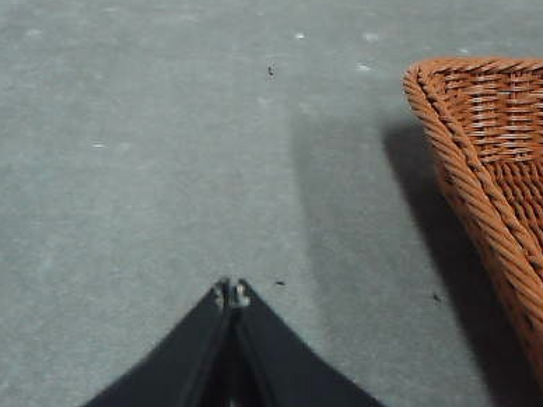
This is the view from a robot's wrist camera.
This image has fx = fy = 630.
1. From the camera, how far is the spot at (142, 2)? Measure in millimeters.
Approximately 613 millimeters.
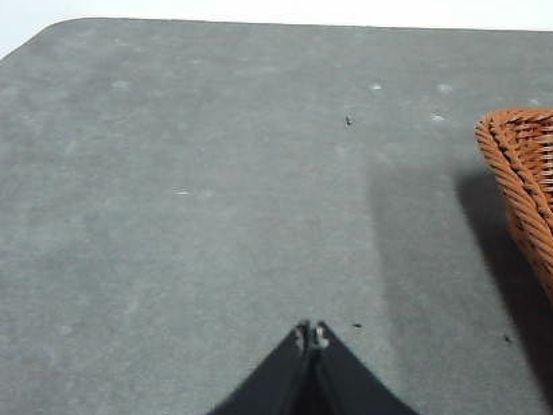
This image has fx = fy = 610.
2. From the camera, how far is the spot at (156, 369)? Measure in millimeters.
Approximately 277 millimeters.
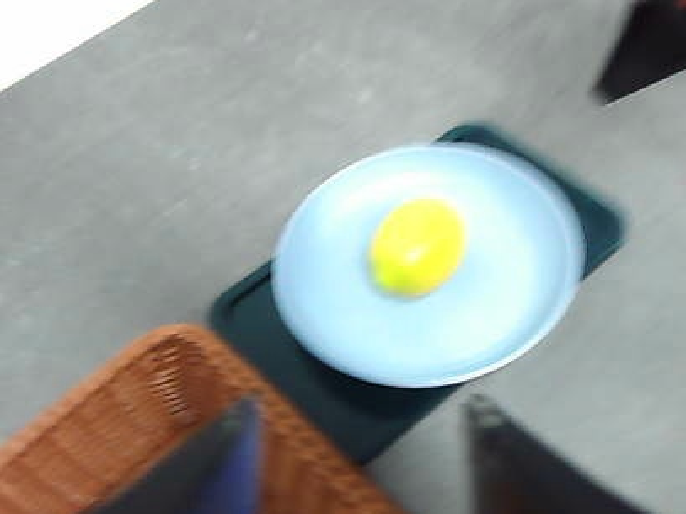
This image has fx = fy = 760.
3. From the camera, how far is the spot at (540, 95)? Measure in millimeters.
Approximately 626 millimeters.
